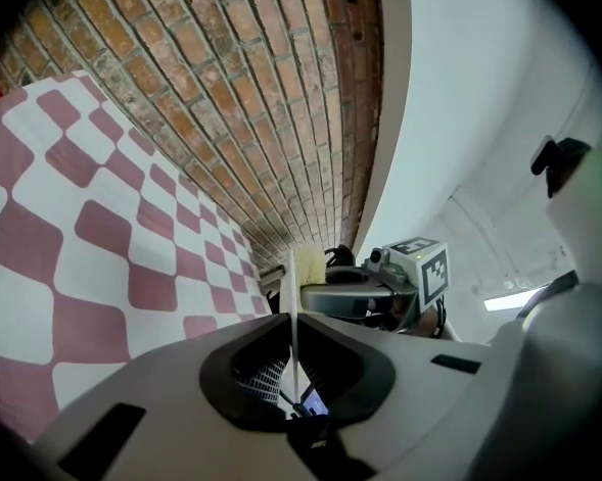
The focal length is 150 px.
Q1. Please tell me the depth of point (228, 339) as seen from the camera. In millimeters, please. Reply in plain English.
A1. As far as I can tell, point (228, 339) is 64 millimeters from the camera.

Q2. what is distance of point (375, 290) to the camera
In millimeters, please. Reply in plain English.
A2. Along the camera's viewing axis, point (375, 290) is 155 millimeters out.

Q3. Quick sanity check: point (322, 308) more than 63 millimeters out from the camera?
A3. Yes

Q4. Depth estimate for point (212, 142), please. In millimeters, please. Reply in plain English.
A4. The camera sees point (212, 142) at a depth of 337 millimeters.

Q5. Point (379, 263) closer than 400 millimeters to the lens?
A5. Yes

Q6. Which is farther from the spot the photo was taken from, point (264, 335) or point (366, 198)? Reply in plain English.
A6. Comparing how far point (264, 335) and point (366, 198) are from the camera, the farther is point (366, 198).

